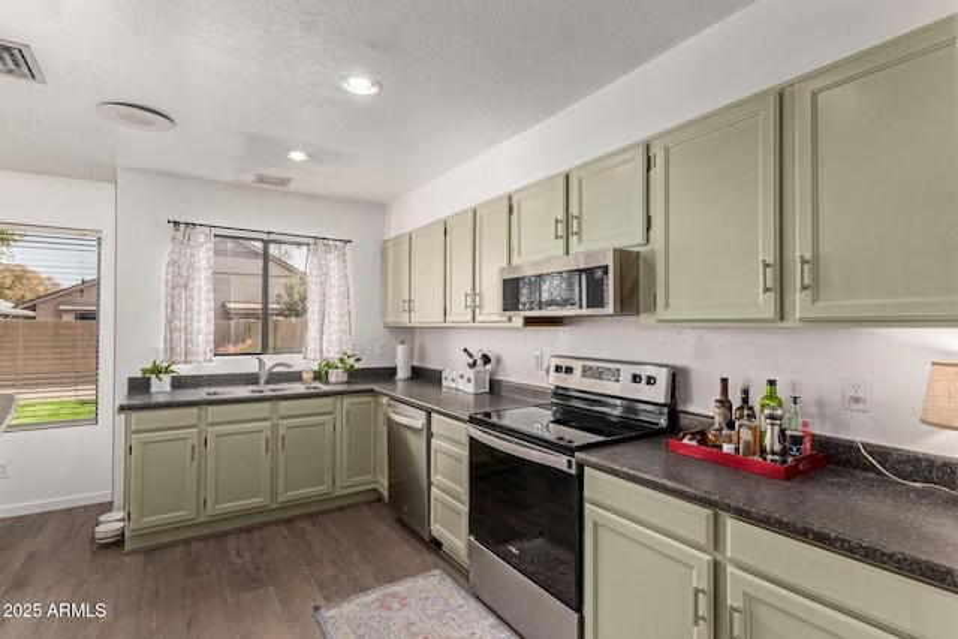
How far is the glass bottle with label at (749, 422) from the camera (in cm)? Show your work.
Opposite edges: (743, 384), (749, 456)
Real span ~ 24.7 cm
Span in the image = sqrt((749 - 743)**2 + (456 - 384)**2) = 72 px
Focal length ~ 500 px
Depth = focal length * real span / span in the image = 500 * 24.7 / 72 = 171.5 cm
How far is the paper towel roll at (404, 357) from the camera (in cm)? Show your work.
Opposite edges: (402, 339), (403, 380)
Real span ~ 36.0 cm
Span in the image = sqrt((403 - 402)**2 + (380 - 339)**2) = 41 px
Depth = focal length * real span / span in the image = 500 * 36.0 / 41 = 439.0 cm
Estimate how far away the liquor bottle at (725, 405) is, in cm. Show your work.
Opposite edges: (722, 376), (727, 428)
Real span ~ 20.0 cm
Span in the image = sqrt((727 - 722)**2 + (428 - 376)**2) = 52 px
Depth = focal length * real span / span in the image = 500 * 20.0 / 52 = 192.3 cm
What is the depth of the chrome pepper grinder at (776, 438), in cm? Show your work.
Opposite edges: (774, 405), (775, 463)
Real span ~ 19.4 cm
Span in the image = sqrt((775 - 774)**2 + (463 - 405)**2) = 58 px
Depth = focal length * real span / span in the image = 500 * 19.4 / 58 = 167.2 cm
